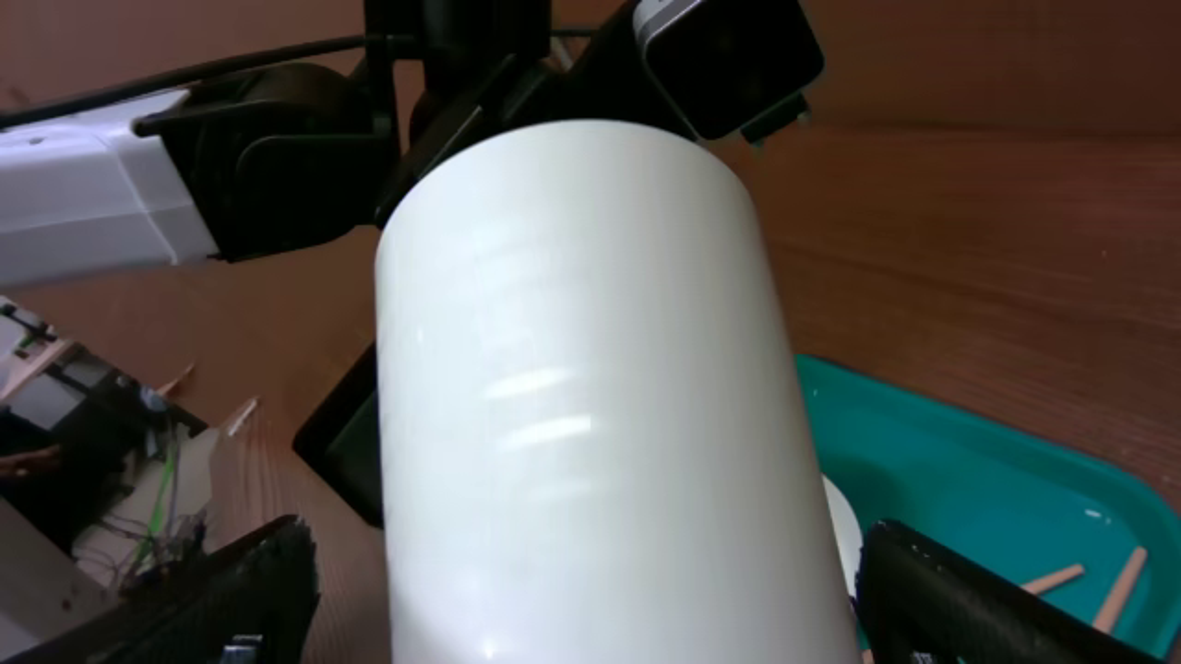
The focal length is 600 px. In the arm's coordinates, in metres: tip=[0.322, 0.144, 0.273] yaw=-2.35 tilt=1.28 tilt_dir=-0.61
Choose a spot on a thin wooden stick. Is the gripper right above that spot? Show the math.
Thin wooden stick: at (1126, 581)
Where the gripper would land: (583, 549)
Offset right in the picture ≈ 0.131 m
Offset up in the picture ≈ 0.073 m (measured in the arm's xy plane; from this camera angle, the point appears below the landing spot)
Picture right, in the arm's axes = (cos(yaw), sin(yaw)) = (cos(-2.35), sin(-2.35)) = (-0.703, -0.711)
Picture up, in the arm's axes = (-sin(yaw), cos(yaw)) = (0.711, -0.703)
Move = offset right × picture right + offset up × picture up = 0.131 × (-0.703, -0.711) + 0.073 × (0.711, -0.703) = (-0.040, -0.144) m
New position = tip + move = (0.322, 0.144) + (-0.040, -0.144) = (0.282, 0.000) m
Length of the move = √((-0.040)² + (-0.144)²) = 0.149 m
Lined up (within 0.02 m)? 0.149 ≥ 0.02, so no
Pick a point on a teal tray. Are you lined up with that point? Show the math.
Teal tray: at (1006, 497)
Where the gripper would land: (583, 549)
Offset right in the picture ≈ 0.106 m
Offset up in the picture ≈ 0.125 m
Picture right, in the arm's axes = (cos(yaw), sin(yaw)) = (cos(-2.35), sin(-2.35)) = (-0.703, -0.711)
Picture up, in the arm's axes = (-sin(yaw), cos(yaw)) = (0.711, -0.703)
Move = offset right × picture right + offset up × picture up = 0.106 × (-0.703, -0.711) + 0.125 × (0.711, -0.703) = (0.014, -0.163) m
New position = tip + move = (0.322, 0.144) + (0.014, -0.163) = (0.336, -0.019) m
Length of the move = √(0.014² + (-0.163)²) = 0.164 m
Lined up (within 0.02 m)? 0.164 ≥ 0.02, so no
